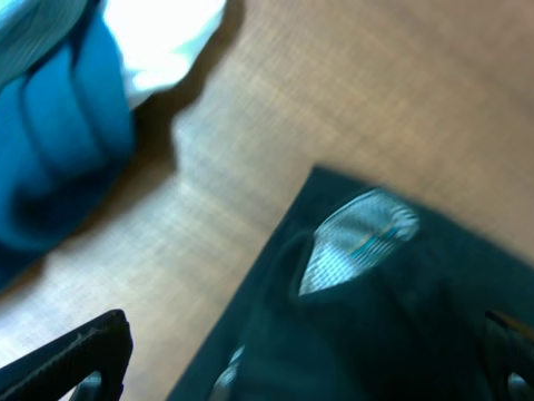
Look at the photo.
How far above or below the gripper's pointing line does the fabric seen at 7,31 sit in the in-hand camera? (Unit: centimetres) A rough figure will do. Just the number. Positive means down. Answer: -7
To line the hand up with the blue garment seen at 41,149, how far left or right, and how far up or down? (Unit: centimetres) A rough figure will do. Just the number. Count left and down as positive. Answer: [10, -3]
What is the lateral distance, with direction, from the gripper tips to the cloth seen at 392,333? (Unit: centimetres) A rough figure will do. Just the number. Use signs: + is left. Answer: -4
does the tool need to go right to center on the fabric seen at 7,31 Answer: no
How much do I need to move up or down, in my own frame, to center the gripper on the cloth seen at 392,333? (Unit: centimetres) A rough figure will do. Just the number. Positive means down. Answer: 7
How far is it, along the gripper's heading, from the fingertips to the blue garment seen at 41,149? (Unit: centimetres) A rough figure will do. Just the number. Answer: 5
